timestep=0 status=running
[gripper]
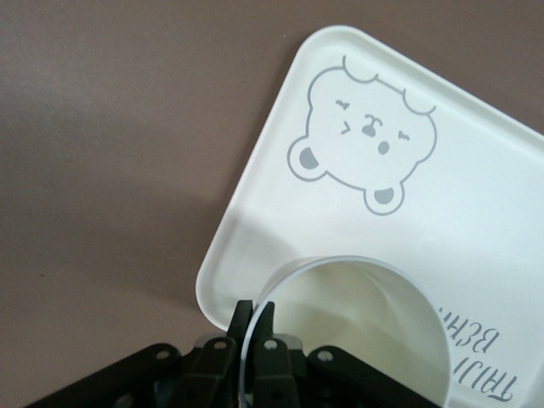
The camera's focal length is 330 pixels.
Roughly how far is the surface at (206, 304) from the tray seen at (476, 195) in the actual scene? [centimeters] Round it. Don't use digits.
Twenty-two centimetres.
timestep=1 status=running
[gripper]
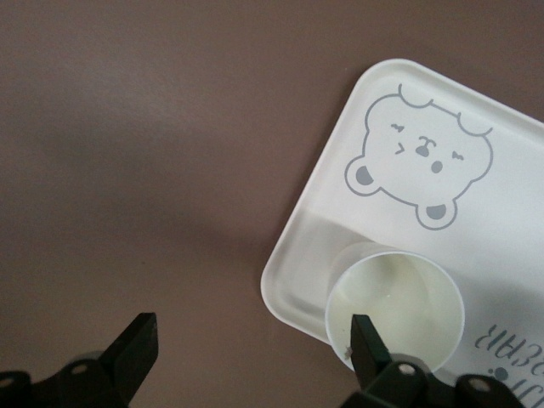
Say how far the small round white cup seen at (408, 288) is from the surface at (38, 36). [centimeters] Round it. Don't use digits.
Thirty-six centimetres.
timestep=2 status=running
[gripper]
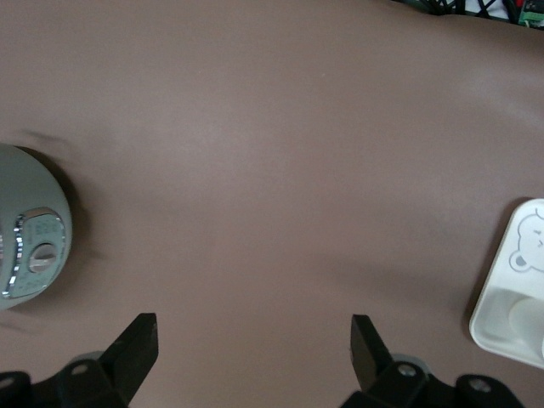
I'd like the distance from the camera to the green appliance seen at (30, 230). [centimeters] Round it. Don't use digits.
Forty-one centimetres.
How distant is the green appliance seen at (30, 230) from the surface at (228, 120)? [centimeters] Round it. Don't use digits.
Twenty-nine centimetres.
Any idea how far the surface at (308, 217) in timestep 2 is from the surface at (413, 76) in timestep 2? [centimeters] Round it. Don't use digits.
Twenty-four centimetres.
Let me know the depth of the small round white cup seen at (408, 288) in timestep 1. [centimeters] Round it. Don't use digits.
Twenty-five centimetres.
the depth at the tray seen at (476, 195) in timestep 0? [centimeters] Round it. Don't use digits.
Twenty-five centimetres.
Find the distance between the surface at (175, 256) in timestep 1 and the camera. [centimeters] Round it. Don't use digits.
Twenty-eight centimetres.
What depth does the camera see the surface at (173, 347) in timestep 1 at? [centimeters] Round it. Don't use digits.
Twenty-eight centimetres.
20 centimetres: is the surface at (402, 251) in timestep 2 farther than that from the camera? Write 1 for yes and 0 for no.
1
